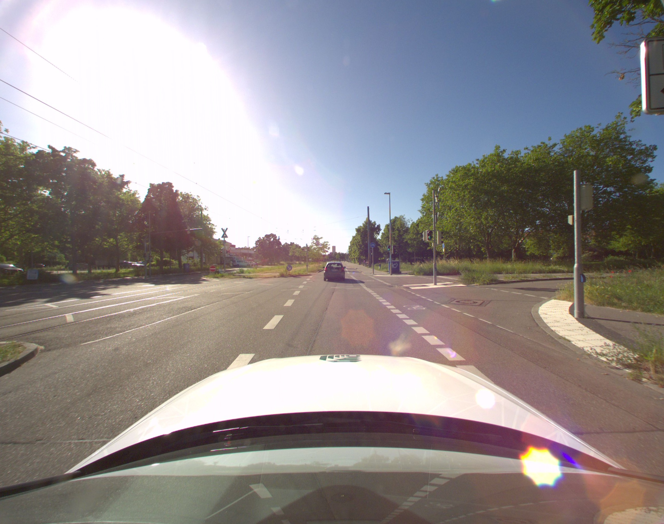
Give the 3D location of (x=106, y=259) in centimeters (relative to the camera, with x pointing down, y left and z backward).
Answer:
(-20, 5389, -5827)

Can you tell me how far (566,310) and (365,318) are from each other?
533 cm

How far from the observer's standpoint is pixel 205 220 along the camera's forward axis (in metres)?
50.7

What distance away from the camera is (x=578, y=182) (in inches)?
231

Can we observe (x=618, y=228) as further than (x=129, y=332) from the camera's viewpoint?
Yes

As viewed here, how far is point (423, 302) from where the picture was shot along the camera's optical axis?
29.5 feet

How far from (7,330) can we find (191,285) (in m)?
11.0

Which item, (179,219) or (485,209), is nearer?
(485,209)

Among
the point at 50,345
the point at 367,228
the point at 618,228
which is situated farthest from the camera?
the point at 367,228

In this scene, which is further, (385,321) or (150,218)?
(150,218)

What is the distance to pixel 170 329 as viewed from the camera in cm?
578

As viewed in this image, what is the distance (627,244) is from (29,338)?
76.9 m

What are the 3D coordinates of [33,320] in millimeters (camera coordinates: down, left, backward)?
(1655, 8391, -6879)

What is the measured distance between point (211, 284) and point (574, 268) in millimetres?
18823

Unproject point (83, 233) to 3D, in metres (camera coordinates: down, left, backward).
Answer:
(-2.66, 25.45, -24.97)

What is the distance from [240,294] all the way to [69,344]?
7058 mm

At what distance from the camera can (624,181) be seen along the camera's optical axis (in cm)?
2495

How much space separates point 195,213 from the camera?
160 ft

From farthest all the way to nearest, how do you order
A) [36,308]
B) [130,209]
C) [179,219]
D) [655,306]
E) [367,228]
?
[367,228], [179,219], [130,209], [36,308], [655,306]

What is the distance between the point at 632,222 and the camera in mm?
25442

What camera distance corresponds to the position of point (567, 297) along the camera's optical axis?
8.01 meters

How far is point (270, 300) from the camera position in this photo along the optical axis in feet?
33.0

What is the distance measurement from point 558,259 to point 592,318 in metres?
26.3
